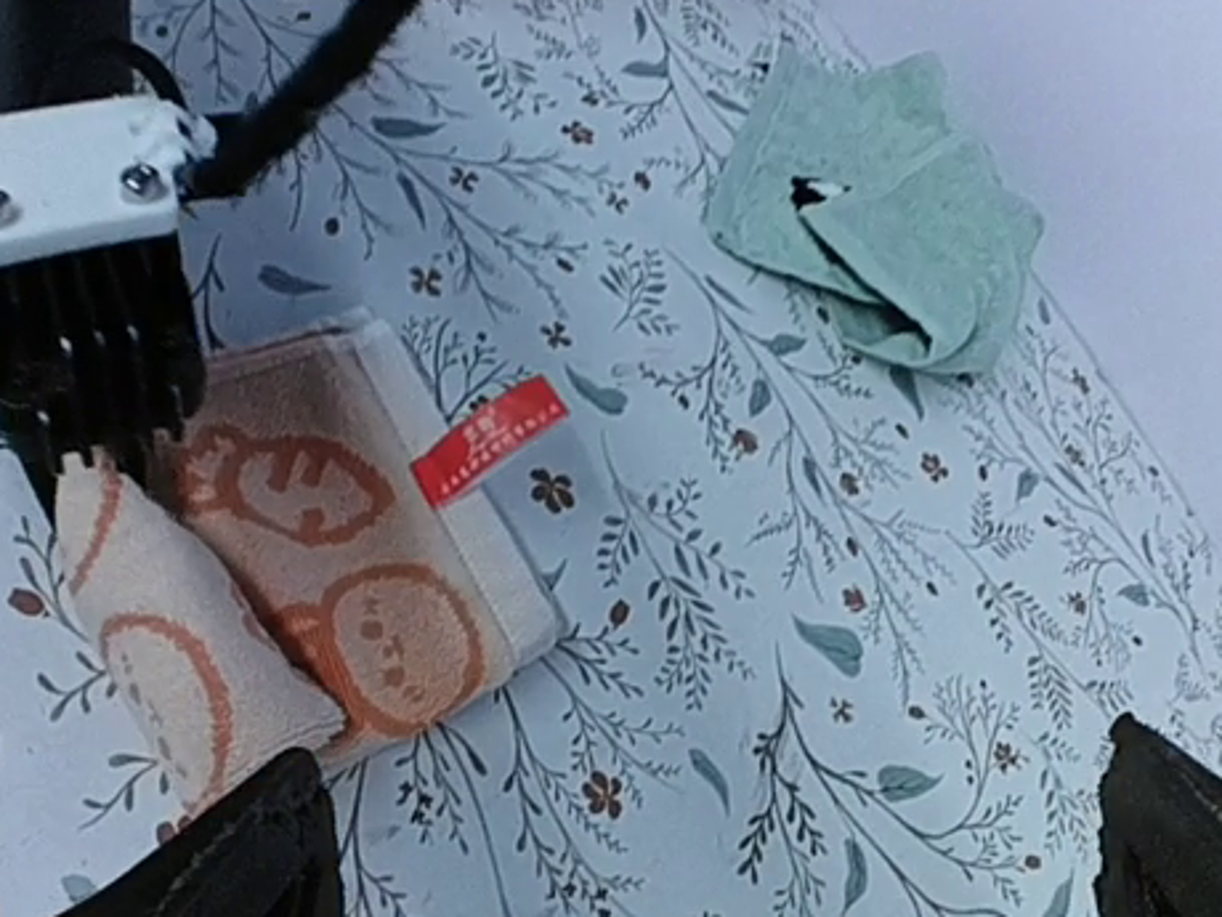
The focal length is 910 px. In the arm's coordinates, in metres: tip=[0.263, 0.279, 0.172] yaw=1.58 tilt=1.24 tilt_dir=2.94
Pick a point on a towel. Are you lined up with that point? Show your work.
Towel: pixel (216, 703)
Going straight down, the gripper lands at: (401, 908)
Gap right in the picture ≈ -0.058 m
Gap up in the picture ≈ 0.033 m
Picture right, in the arm's axes = (cos(yaw), sin(yaw)) = (cos(1.58), sin(1.58)) = (-0.009, 1.000)
Picture up, in the arm's axes = (-sin(yaw), cos(yaw)) = (-1.000, -0.009)
Move = gap right × picture right + gap up × picture up = -0.058 × (-0.009, 1.000) + 0.033 × (-1.000, -0.009) = (-0.032, -0.058) m
Goal = tip + move = (0.263, 0.279) + (-0.032, -0.058) = (0.231, 0.221) m
Length of the move = √((-0.032)² + (-0.058)²) = 0.066 m
Lined up (within 0.02 m)? 0.066 ≥ 0.02, so no
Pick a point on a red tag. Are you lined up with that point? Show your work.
Red tag: pixel (529, 410)
Going straight down, the gripper lands at: (401, 908)
Gap right in the picture ≈ 0.004 m
Gap up in the picture ≈ 0.131 m
Picture right, in the arm's axes = (cos(yaw), sin(yaw)) = (cos(1.58), sin(1.58)) = (-0.009, 1.000)
Picture up, in the arm's axes = (-sin(yaw), cos(yaw)) = (-1.000, -0.009)
Move = gap right × picture right + gap up × picture up = 0.004 × (-0.009, 1.000) + 0.131 × (-1.000, -0.009) = (-0.131, 0.003) m
Goal = tip + move = (0.263, 0.279) + (-0.131, 0.003) = (0.132, 0.282) m
Length of the move = √((-0.131)² + 0.003²) = 0.131 m
Lined up (within 0.02 m)? 0.131 ≥ 0.02, so no
